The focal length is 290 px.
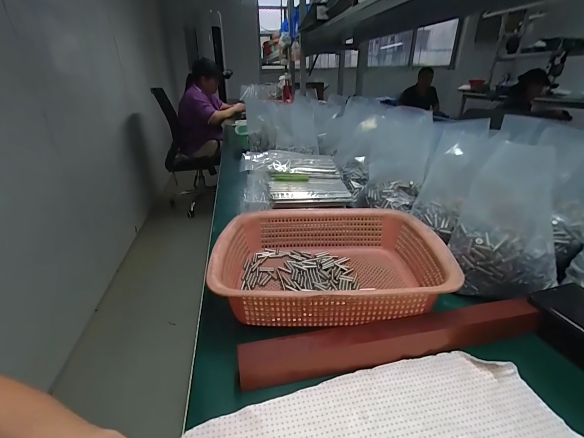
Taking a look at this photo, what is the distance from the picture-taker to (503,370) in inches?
12.12

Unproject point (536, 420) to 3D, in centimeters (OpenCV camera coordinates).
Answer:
(22.1, 18.2, 26.5)

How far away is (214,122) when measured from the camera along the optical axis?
81.45 inches

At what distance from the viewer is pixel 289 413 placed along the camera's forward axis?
270 millimetres

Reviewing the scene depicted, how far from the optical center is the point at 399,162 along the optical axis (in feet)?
1.906

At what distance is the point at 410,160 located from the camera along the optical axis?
0.571 metres

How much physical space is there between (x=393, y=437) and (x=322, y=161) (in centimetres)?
47.2

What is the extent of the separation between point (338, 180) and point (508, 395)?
39.5cm

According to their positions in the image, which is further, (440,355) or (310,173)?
(310,173)

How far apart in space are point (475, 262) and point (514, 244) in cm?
5.2

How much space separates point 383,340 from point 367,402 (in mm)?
59

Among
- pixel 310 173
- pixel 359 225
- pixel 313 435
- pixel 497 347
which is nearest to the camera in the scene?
pixel 313 435

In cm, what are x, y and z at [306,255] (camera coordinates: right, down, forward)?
(2.4, 6.2, 49.8)

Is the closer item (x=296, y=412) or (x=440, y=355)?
(x=296, y=412)

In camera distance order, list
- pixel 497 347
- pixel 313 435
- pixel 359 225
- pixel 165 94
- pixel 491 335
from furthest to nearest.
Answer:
1. pixel 165 94
2. pixel 359 225
3. pixel 497 347
4. pixel 491 335
5. pixel 313 435

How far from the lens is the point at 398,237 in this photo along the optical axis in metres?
0.482

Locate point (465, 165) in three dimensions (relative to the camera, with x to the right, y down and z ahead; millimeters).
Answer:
(280, -87, 474)

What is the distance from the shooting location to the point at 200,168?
227.7 cm

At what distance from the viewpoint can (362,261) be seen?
0.478 meters

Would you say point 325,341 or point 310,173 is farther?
point 310,173

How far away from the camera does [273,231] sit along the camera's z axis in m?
0.506

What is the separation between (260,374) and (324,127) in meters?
0.688

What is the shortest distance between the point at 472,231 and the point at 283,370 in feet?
1.011
